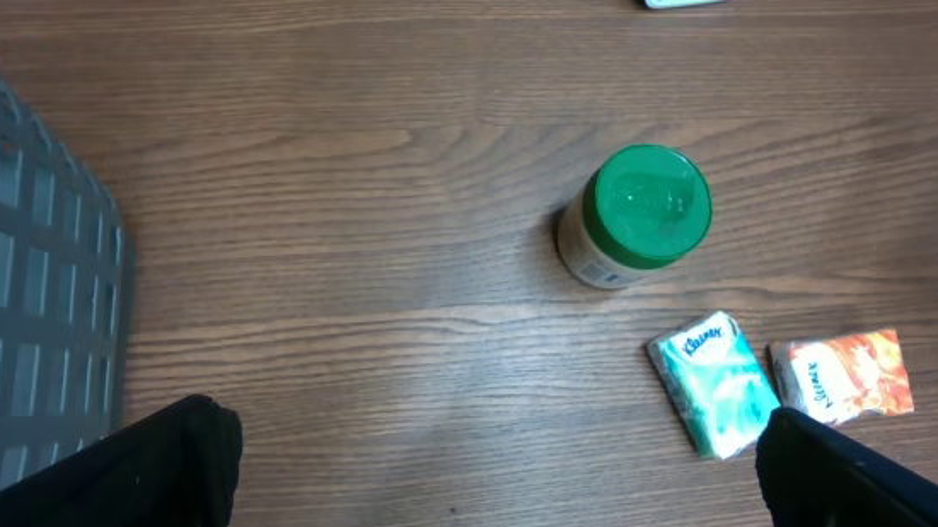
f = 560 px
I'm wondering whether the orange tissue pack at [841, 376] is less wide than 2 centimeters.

no

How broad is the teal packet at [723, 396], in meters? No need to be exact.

0.06 meters

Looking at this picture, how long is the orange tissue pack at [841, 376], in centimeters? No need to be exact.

8 centimeters

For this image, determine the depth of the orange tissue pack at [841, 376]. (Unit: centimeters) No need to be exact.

33 centimeters

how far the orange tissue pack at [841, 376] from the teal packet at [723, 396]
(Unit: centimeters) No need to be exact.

8 centimeters

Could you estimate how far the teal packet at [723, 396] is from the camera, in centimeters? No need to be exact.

32 centimeters

